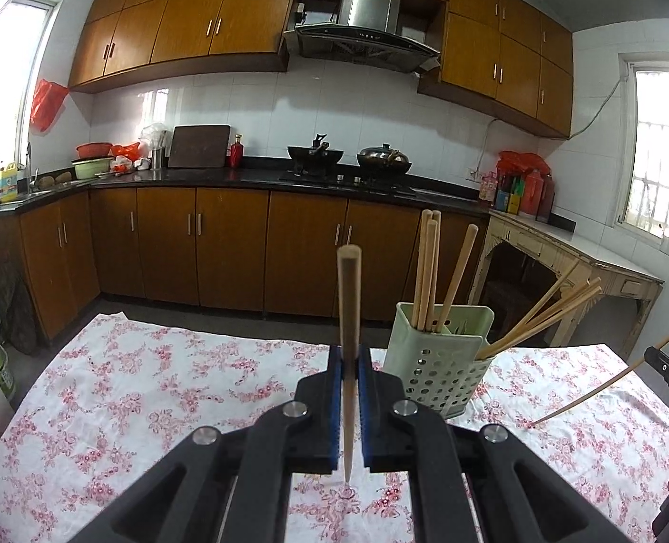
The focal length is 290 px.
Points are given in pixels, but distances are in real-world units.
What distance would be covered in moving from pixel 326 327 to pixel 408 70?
5.643 ft

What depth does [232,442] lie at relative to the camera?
2.59 inches

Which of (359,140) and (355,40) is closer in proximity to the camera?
(355,40)

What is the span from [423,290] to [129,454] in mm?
348

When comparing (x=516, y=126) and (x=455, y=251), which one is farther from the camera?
(x=516, y=126)

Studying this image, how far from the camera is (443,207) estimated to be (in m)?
1.403

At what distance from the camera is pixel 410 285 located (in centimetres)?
157.6

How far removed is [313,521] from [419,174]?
200.2 centimetres

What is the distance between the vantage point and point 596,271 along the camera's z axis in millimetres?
689

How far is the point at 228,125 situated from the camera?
1.671m

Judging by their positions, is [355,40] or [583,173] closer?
[355,40]

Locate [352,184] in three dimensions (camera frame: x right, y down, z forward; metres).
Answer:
(0.092, -0.451, 1.470)

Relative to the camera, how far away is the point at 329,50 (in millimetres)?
1378

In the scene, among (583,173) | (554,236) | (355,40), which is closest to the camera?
(554,236)

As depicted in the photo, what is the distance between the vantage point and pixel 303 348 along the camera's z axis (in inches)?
17.34

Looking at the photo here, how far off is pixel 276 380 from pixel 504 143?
7.489ft

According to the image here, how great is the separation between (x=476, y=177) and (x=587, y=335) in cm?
137.3

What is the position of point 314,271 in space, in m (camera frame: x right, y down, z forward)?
(-0.104, -0.002, 1.504)

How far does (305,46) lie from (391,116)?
0.736 m

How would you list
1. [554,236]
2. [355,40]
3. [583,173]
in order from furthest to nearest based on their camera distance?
[583,173]
[355,40]
[554,236]

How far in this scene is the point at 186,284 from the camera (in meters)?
1.480

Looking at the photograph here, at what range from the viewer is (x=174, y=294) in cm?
149.9

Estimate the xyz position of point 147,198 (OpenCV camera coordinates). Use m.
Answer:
(-0.981, -0.386, 1.268)
